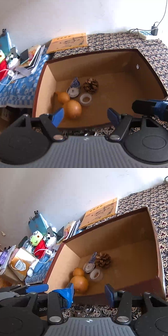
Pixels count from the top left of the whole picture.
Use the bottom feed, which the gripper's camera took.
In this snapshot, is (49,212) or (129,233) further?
(49,212)

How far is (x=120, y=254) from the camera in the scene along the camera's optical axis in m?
0.34

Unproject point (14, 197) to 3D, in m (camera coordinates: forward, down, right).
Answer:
(0.836, -0.514, -0.644)

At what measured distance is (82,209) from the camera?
2.510 ft

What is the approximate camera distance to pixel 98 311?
0.27 meters

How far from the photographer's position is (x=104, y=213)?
1.905ft

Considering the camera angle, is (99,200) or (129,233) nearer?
(129,233)

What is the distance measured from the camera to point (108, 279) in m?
0.31

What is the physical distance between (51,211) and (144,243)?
2.517 feet

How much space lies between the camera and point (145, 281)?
13.0cm

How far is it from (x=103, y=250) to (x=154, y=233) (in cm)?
23.8

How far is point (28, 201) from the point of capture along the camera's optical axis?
83.8 centimetres

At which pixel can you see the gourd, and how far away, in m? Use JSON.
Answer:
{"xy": [79, 282], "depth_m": 0.314}

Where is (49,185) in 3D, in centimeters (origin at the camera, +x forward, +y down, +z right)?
(68.2, -46.0, -24.1)

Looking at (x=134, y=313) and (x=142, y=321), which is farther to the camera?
(x=134, y=313)

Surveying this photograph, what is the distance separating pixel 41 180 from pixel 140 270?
2.686 ft

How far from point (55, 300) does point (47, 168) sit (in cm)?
79.8

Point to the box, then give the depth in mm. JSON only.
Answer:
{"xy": [136, 234], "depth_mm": 308}

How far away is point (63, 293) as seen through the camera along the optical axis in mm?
94
